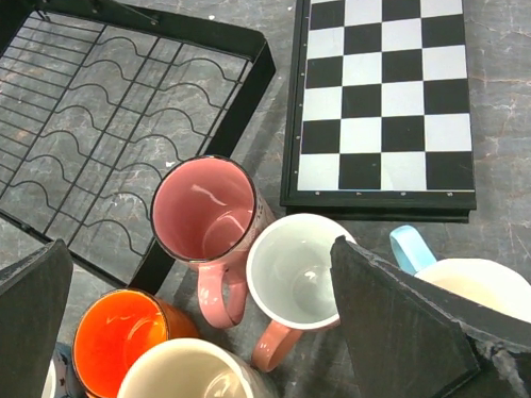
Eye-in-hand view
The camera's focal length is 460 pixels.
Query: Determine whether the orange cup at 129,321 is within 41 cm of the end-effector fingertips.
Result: Yes
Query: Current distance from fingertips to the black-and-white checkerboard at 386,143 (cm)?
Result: 30.9 cm
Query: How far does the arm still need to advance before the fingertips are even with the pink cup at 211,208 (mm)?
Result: 169 mm
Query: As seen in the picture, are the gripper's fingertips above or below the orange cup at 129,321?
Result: Above
